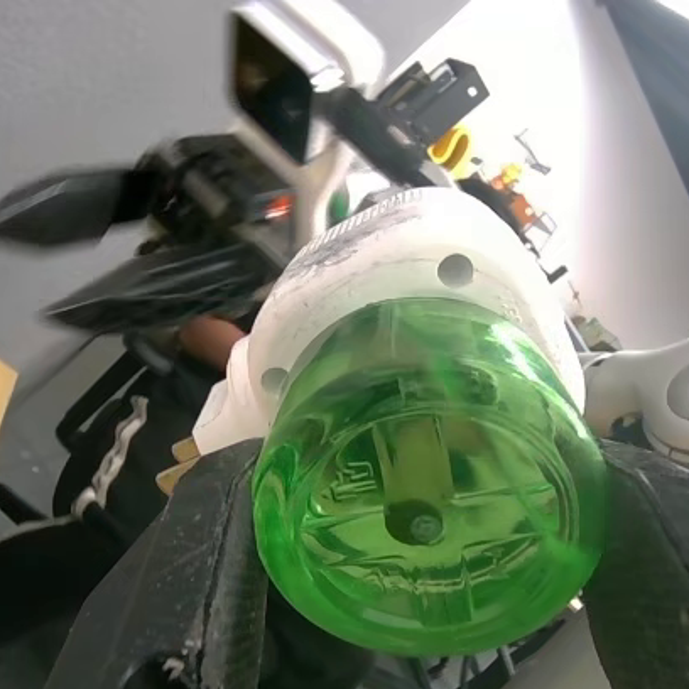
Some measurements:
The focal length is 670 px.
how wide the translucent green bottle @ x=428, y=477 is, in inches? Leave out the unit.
1.6

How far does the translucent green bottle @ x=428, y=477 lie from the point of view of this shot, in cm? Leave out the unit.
8.0

